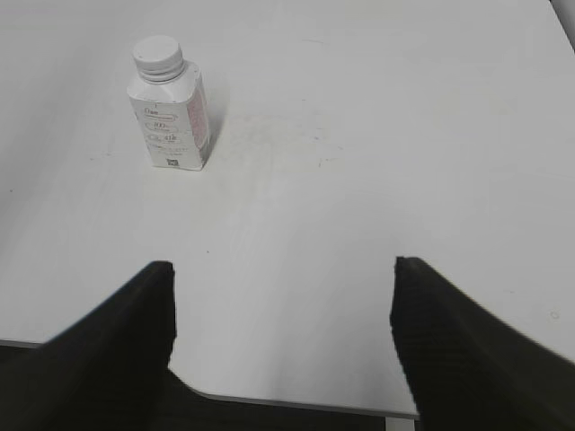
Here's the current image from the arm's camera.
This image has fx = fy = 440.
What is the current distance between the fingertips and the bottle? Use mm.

About 304 mm.

